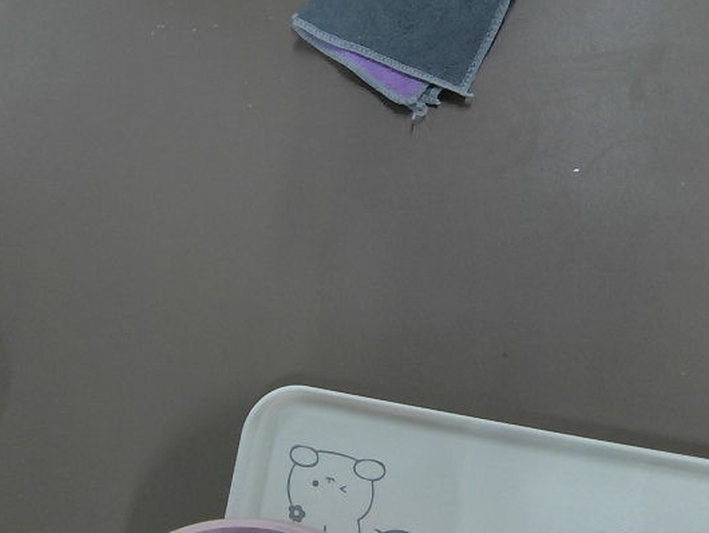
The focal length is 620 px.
The point at (688, 445) or the point at (300, 27): which one is nearer the camera? Answer: point at (688, 445)
What is the distance between the point at (300, 27) and the point at (212, 269), measured point to point (metres)? Leave out the unit. Answer: 0.176
Tell me how far into the scene the point at (451, 462) sits, measured from the camera. In metres, please. Leave out the unit. Answer: 0.359
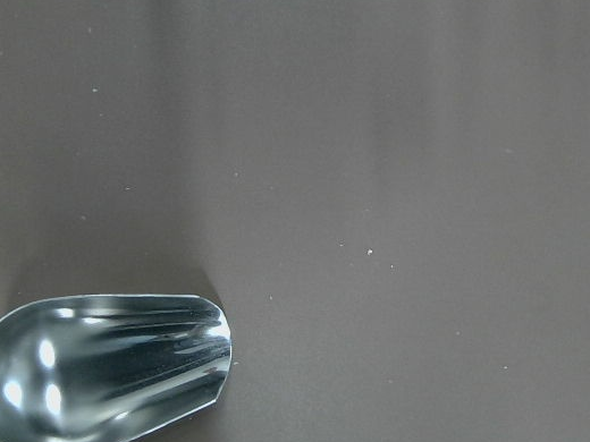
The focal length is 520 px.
What is the distance between the point at (61, 339) and the point at (466, 274), measured point to point (metres)? Leave out the unit. Answer: 0.257
Tell me how far into the scene the point at (116, 198) sits, measured from the camera. In metres, please. Leave out the unit. Answer: 0.332
